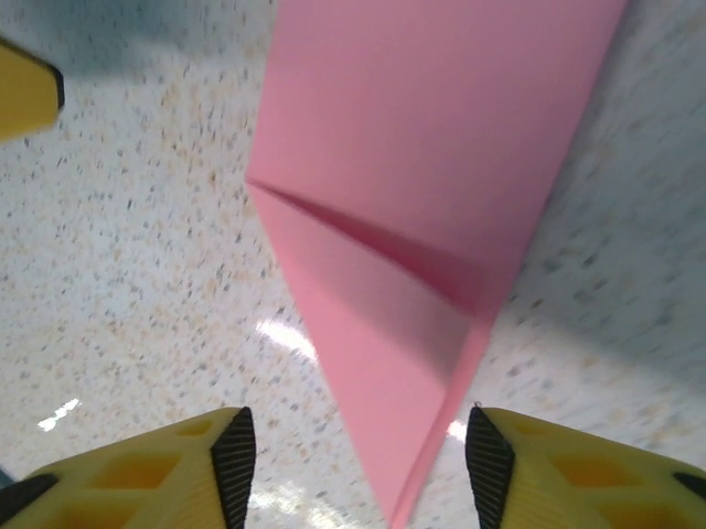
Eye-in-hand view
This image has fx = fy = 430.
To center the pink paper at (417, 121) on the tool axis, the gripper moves 2 centimetres right and 5 centimetres up.
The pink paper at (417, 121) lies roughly 9 centimetres from the fingertips.
